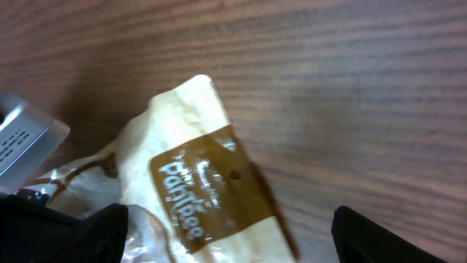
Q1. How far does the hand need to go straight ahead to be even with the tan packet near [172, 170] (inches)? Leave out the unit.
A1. 3.0

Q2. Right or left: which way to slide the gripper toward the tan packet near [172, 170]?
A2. left

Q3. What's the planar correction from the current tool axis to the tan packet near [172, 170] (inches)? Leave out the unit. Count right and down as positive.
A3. (-1.7, 1.1)

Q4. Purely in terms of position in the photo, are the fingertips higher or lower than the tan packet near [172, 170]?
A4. lower

